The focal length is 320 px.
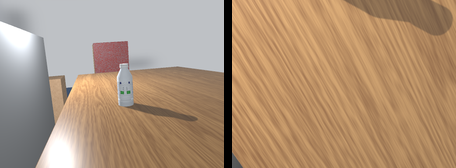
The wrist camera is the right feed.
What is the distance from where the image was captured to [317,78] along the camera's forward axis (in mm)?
466

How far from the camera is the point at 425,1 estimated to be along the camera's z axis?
0.435m

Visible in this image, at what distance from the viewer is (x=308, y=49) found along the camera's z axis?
17.79 inches

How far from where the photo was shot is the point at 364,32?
1.464 ft

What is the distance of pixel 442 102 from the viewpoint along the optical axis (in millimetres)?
481

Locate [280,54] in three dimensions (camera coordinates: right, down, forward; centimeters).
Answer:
(-9.1, -4.2, 45.3)

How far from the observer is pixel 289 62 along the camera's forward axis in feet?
1.501

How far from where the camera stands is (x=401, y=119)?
48.8 centimetres

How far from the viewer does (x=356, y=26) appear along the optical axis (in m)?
0.443

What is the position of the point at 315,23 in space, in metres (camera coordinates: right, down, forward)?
(-0.039, -0.084, 0.441)

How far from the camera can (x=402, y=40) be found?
1.479ft
